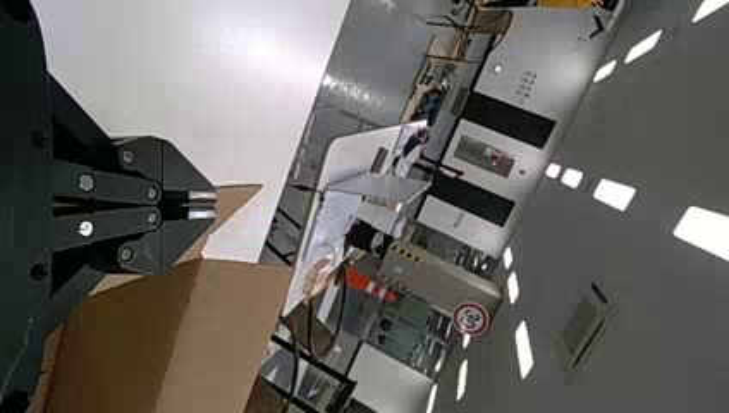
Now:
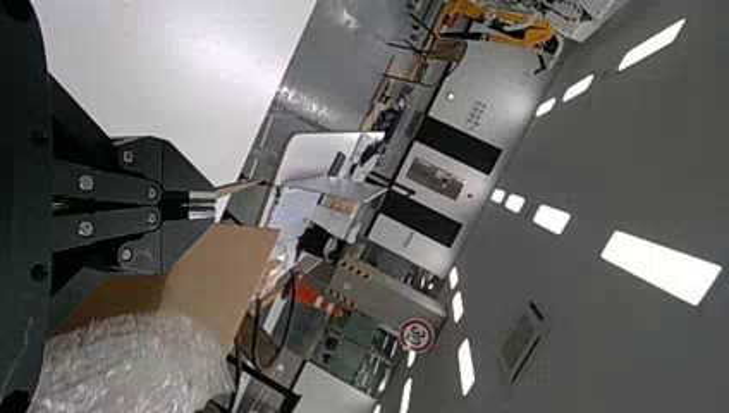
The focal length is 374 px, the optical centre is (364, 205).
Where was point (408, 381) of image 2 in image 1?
[464, 362]
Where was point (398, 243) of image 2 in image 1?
[448, 224]
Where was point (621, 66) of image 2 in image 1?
[696, 17]
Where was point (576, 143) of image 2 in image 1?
[641, 110]
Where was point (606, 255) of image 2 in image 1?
[678, 233]
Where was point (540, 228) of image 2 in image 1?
[601, 204]
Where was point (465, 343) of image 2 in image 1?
[521, 325]
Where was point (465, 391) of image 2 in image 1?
[523, 374]
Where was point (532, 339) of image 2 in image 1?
[595, 323]
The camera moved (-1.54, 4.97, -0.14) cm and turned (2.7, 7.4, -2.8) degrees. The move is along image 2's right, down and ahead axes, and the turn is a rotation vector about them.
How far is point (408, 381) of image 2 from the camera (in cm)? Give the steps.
In image 1: (464, 362)
Lens distortion: small
Without the rotation = (464, 362) rotated by (-2.7, -7.4, 2.8) degrees = (407, 383)
Disparity in y = 383 − 381 = 2 px, too small to triangulate
Estimated depth ≈ 854.6 cm
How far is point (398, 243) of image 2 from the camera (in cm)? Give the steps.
In image 1: (448, 224)
Lens distortion: small
Without the rotation = (448, 224) rotated by (-2.7, -7.4, 2.8) degrees = (397, 244)
Disparity in x = 397 − 398 = -1 px, too small to triangulate
Estimated depth ≈ 1065.8 cm
